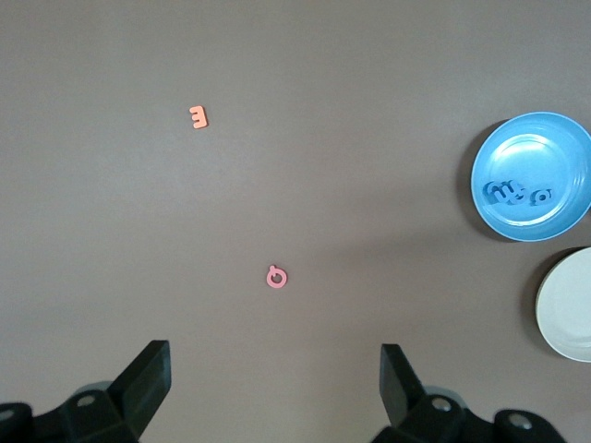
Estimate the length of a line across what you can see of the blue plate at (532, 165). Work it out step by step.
Real size ≈ 19.6 cm
Edge pixels: (530, 113), (530, 241)
Apparent size = 241 - 113 = 128 px
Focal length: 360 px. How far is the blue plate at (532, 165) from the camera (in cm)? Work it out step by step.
Depth = focal length · real size / apparent size = 360 · 19.6 / 128 = 55.1 cm
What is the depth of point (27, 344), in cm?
61.2
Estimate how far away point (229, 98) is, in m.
0.551
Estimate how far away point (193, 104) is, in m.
0.553
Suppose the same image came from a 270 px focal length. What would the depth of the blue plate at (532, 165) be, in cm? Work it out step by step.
Depth = focal length · real size / apparent size = 270 · 19.6 / 128 = 41.3 cm
